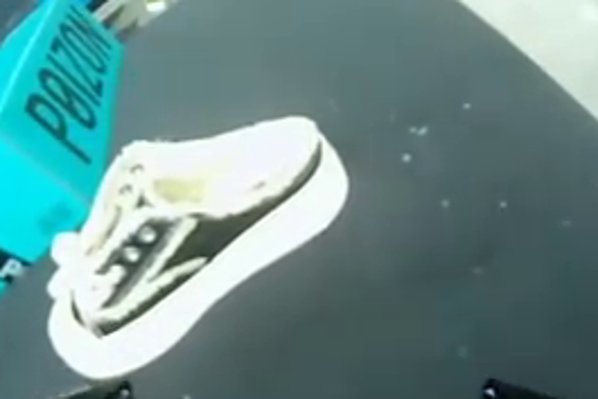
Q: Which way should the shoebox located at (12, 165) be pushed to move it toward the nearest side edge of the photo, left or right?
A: Left.
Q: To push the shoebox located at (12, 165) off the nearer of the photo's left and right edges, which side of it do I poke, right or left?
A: Right.
